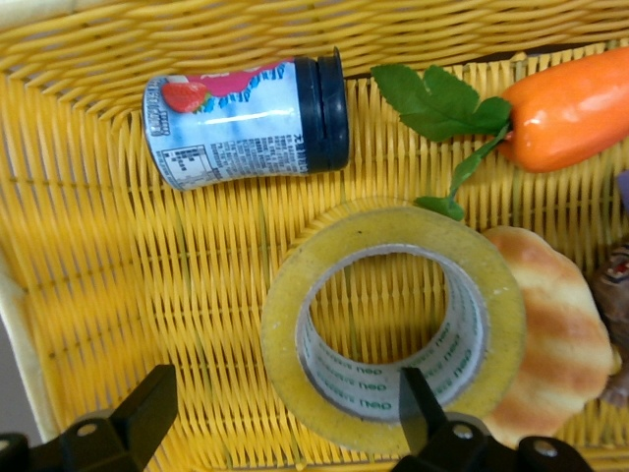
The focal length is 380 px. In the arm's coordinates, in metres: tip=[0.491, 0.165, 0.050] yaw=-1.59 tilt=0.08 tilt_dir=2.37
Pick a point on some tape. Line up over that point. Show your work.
Tape: pixel (344, 397)
Spot straight below the gripper: (292, 374)
Error right in the picture ≈ 0.022 m
Error up in the picture ≈ -0.017 m
Picture right, in the arm's axes = (cos(yaw), sin(yaw)) = (cos(-1.59), sin(-1.59)) = (-0.019, -1.000)
Picture up, in the arm's axes = (-sin(yaw), cos(yaw)) = (1.000, -0.019)
Move = error right · picture right + error up · picture up = 0.022 · (-0.019, -1.000) + (-0.017) · (1.000, -0.019) = (-0.017, -0.022) m
Target = tip + move = (0.491, 0.165) + (-0.017, -0.022) = (0.474, 0.143) m
Distance to move = √((-0.017)² + (-0.022)²) = 0.028 m
Lined up to begin with (within 0.02 m)? 0.028 ≥ 0.02, so no
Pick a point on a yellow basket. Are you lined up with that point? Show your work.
Yellow basket: pixel (136, 274)
Spot straight below the gripper: (292, 374)
Error right in the picture ≈ -0.092 m
Error up in the picture ≈ 0.032 m
Picture right, in the arm's axes = (cos(yaw), sin(yaw)) = (cos(-1.59), sin(-1.59)) = (-0.019, -1.000)
Picture up, in the arm's axes = (-sin(yaw), cos(yaw)) = (1.000, -0.019)
Move = error right · picture right + error up · picture up = -0.092 · (-0.019, -1.000) + 0.032 · (1.000, -0.019) = (0.034, 0.091) m
Target = tip + move = (0.491, 0.165) + (0.034, 0.091) = (0.525, 0.256) m
Distance to move = √(0.034² + 0.091²) = 0.097 m
Lined up (within 0.02 m)? 0.097 ≥ 0.02, so no
